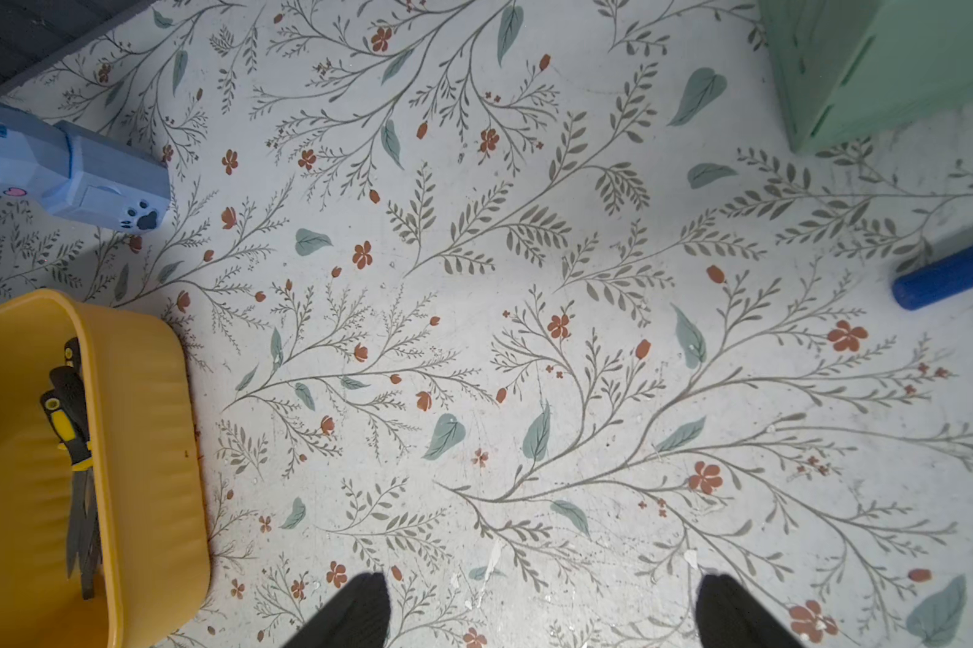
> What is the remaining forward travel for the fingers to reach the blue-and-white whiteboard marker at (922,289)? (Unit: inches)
The forward distance from the fingertips along the tool axis to the blue-and-white whiteboard marker at (922,289) is 4.3 inches.
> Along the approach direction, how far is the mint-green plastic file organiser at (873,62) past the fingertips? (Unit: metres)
Counting only the direction the gripper points, the mint-green plastic file organiser at (873,62) is ahead of the jaw tips by 0.108 metres.
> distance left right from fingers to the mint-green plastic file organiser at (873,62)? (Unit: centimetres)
The lateral move that lines the hand up with the mint-green plastic file organiser at (873,62) is 11.1 centimetres to the right.
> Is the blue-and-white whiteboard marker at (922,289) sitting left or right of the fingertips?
Relative to the end effector, the blue-and-white whiteboard marker at (922,289) falls on the right.
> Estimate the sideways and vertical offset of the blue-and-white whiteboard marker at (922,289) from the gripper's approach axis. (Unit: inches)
Aligning the claw with the blue-and-white whiteboard marker at (922,289) in gripper coordinates takes 6.3 inches to the right and 1.3 inches up.
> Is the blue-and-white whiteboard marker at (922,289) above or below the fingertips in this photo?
The blue-and-white whiteboard marker at (922,289) appears above the fingertips in the photo.
